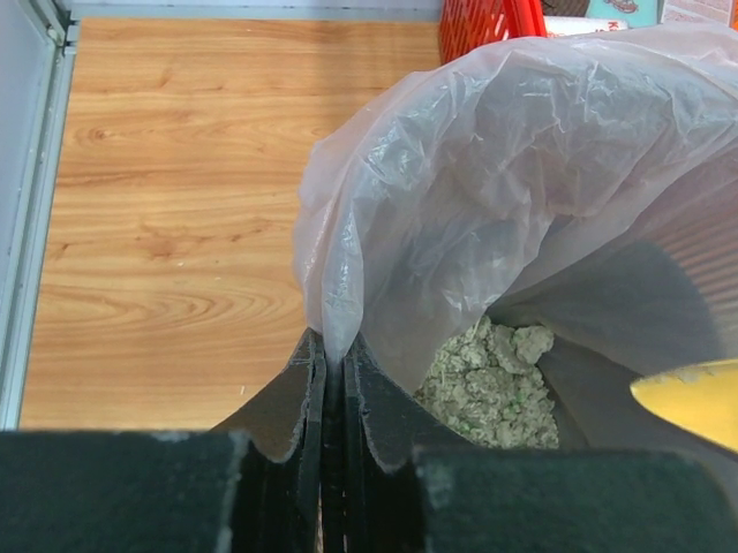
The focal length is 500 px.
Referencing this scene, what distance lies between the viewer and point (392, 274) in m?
0.19

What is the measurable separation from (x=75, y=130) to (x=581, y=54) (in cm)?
49.4

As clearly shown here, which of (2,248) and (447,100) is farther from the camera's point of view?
(2,248)

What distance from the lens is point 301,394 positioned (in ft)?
0.30

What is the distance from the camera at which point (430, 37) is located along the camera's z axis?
1.847ft

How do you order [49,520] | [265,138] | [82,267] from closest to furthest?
[49,520], [82,267], [265,138]

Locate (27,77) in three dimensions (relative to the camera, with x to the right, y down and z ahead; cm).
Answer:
(-35.9, -20.9, 49.9)

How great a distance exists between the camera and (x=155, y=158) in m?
0.48

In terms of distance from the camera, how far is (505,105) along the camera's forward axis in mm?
158

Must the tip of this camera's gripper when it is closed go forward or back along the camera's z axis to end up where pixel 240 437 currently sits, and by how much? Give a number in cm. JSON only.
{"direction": "back", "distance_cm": 11.5}

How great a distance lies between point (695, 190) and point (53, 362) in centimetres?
46.5

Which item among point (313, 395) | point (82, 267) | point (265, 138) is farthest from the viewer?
point (265, 138)

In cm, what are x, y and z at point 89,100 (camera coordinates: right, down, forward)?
(-28.8, -18.1, 49.5)

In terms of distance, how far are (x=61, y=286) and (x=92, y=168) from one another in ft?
0.40

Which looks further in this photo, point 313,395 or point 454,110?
point 454,110

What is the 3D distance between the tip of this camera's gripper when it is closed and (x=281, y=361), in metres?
0.30

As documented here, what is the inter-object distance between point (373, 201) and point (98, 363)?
0.38 meters

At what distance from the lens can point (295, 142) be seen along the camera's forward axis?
0.51 meters

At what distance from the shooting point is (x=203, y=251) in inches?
18.02

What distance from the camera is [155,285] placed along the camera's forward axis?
44.3 cm

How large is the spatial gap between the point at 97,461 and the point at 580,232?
0.704 ft

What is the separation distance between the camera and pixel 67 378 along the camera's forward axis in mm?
410

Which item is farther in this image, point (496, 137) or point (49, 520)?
point (496, 137)

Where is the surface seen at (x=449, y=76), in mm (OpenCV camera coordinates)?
(23, -57, 144)

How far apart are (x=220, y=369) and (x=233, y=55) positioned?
33.6 cm

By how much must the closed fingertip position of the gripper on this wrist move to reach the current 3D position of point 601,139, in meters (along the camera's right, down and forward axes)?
(0.087, -0.064, 0.020)

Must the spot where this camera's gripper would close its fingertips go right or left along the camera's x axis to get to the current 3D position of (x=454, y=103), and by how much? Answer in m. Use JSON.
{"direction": "right", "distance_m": 0.035}
